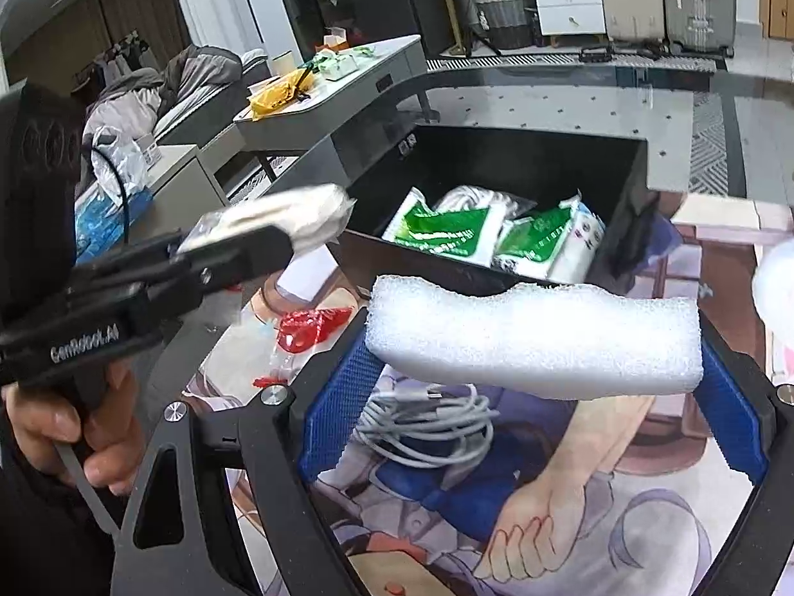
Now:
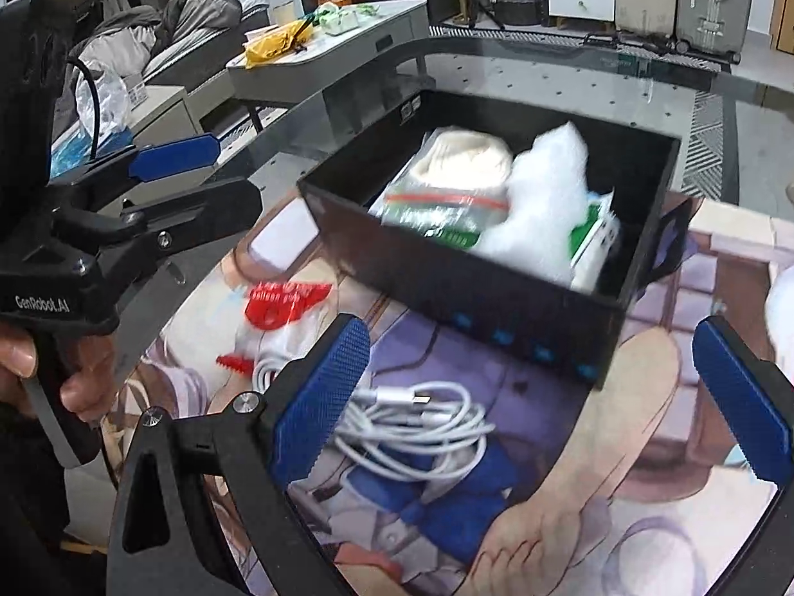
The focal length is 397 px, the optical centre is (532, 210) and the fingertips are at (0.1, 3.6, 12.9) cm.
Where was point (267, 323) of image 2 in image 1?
[297, 346]
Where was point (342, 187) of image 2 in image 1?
[356, 222]
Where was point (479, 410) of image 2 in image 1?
[484, 400]
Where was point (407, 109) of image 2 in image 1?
[405, 146]
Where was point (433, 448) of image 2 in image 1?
[445, 435]
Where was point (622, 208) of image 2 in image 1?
[601, 210]
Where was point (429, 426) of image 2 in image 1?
[442, 418]
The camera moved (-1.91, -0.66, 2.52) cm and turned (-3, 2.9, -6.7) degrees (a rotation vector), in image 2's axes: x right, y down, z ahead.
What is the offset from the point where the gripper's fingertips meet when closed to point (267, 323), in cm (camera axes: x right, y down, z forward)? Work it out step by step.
In image 1: (297, 346)
Lens distortion: noticeable, but triangulation still works here
Without the rotation = (297, 346) rotated by (3, -2.9, 6.7) degrees = (259, 297)
Shift in y = 297 - 323 = -26 px
Pixels from centre = 297 - 210 = 87 px
Depth = (focal length * move down - pixels from centre * move ahead) / shift = (397 * (-0.66) - 87 * 2.52) / (-26) = (-262.02 - 219.24) / (-26) = -481.26 / (-26) = 18.5 cm
Right of the camera ~ -15.4 cm
Down from the camera ~ 6.5 cm
From the fingertips = (right, down, depth) - fingertips = (-15.4, 6.5, 18.5) - (0.1, 3.6, 12.9) = (-15.5, 2.9, 5.6) cm
Would closing now pinch that exact spot? no
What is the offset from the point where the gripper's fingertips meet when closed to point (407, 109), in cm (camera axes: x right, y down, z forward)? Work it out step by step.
In image 1: (405, 146)
Lens distortion: small
Without the rotation = (405, 146) rotated by (3, -2.9, 6.7) degrees = (391, 107)
Shift in x = 391 - 407 = -16 px
Pixels from centre = 391 - 532 = -141 px
Depth = (focal length * move right - pixels from centre * move ahead) / shift = (397 * (-1.91) - (-141) * 2.52) / (-16) = (-758.27 - (-355.32)) / (-16) = -402.95 / (-16) = 25.2 cm
Right of the camera ~ -8.4 cm
Down from the camera ~ -6.8 cm
From the fingertips = (right, down, depth) - fingertips = (-8.4, -6.8, 25.2) - (0.1, 3.6, 12.9) = (-8.5, -10.4, 12.3) cm
Would closing now pinch that exact spot? no
